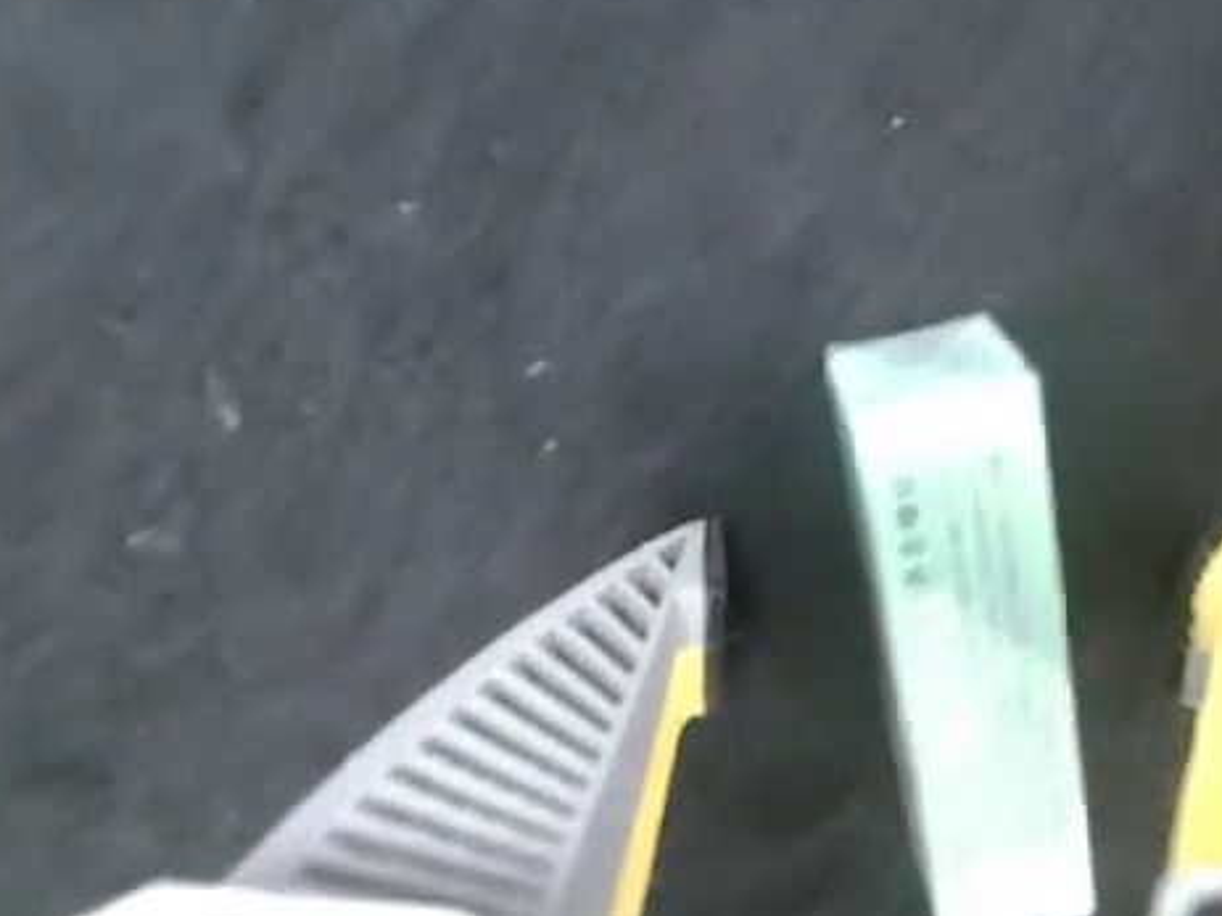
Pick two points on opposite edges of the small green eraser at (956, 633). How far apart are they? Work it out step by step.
Real size ≈ 1.8 cm
Edges: (883, 647), (1065, 614)
Size in the image = √((1065 − 883)² + (647 − 614)²) = 185 px
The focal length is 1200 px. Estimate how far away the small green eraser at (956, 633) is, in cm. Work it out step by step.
Distance = focal length × real size / size in the image = 1200 × 1.8 / 185 = 11.7 cm
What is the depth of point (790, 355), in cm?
11.9
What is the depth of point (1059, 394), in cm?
12.3
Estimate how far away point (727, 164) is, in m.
0.11
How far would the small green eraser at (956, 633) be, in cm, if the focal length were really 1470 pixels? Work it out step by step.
Distance = focal length × real size / size in the image = 1470 × 1.8 / 185 = 14.3 cm
